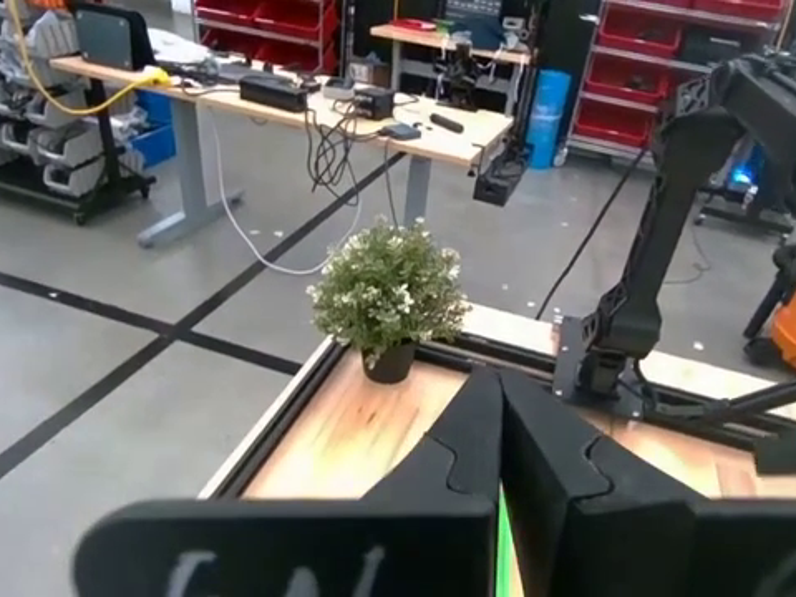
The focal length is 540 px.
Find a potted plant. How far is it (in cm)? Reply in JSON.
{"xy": [388, 299], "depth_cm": 62.9}
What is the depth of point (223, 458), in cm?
161.2
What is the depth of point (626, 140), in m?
4.601
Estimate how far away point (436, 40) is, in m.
4.295
